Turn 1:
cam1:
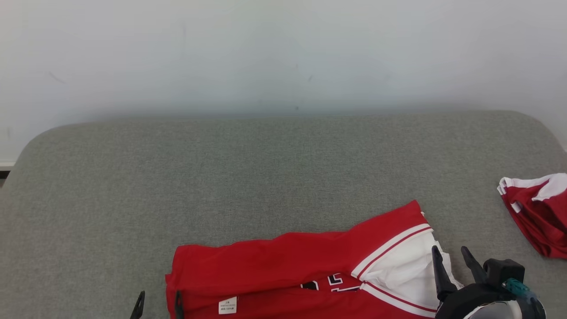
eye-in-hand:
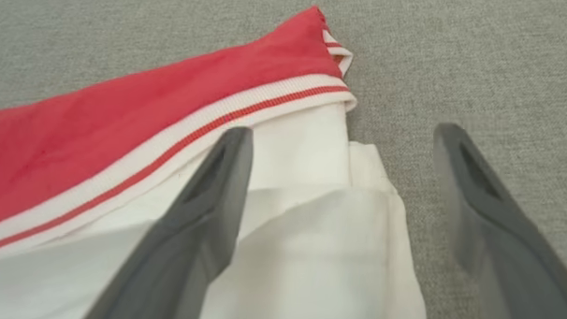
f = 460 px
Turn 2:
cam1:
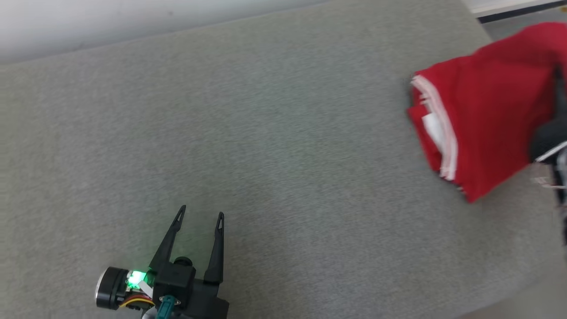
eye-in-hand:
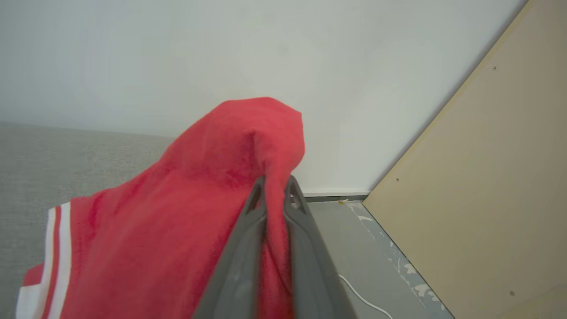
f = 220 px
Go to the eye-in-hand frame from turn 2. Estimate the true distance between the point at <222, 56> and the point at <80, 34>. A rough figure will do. Looks like 24 centimeters.
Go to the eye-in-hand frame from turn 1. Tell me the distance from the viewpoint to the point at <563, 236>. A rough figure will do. Around 13 centimeters.
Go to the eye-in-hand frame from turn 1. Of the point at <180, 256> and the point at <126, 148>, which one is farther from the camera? The point at <126, 148> is the more distant one.
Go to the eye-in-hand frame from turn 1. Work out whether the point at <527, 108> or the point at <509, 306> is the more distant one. The point at <527, 108> is deeper.
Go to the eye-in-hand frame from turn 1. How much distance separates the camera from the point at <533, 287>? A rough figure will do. Approximately 7 centimeters.
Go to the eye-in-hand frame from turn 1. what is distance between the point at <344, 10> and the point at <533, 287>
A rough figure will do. Straight line: 18 centimeters.
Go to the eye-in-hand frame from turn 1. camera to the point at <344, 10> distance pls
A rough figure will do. It's 22 centimeters away.
